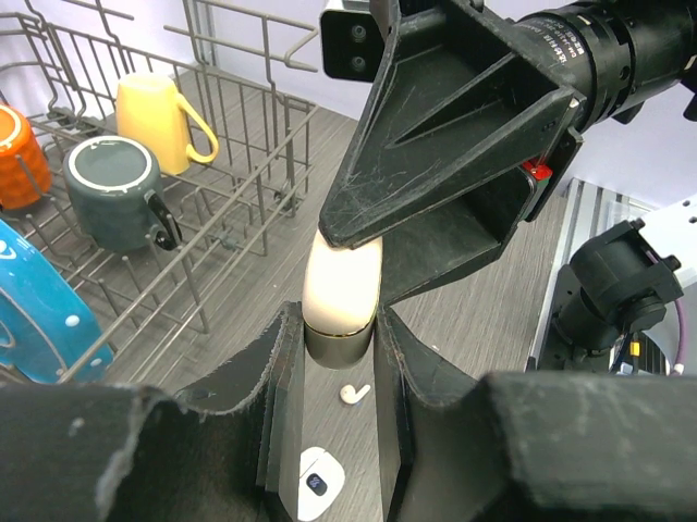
What's the camera depth reading for point (510, 160)?
[1] 543 mm
[2] 212 mm
[3] 132 mm
[4] 339 mm
Answer: 3
what depth is point (170, 42) at
[1] 772 mm
[2] 496 mm
Answer: 1
Give me the range from the camera to point (424, 334).
[1] 474 mm
[2] 247 mm
Answer: 1
please estimate depth for point (566, 310)
[1] 469 mm
[2] 170 mm
[3] 334 mm
[4] 238 mm
Answer: 1
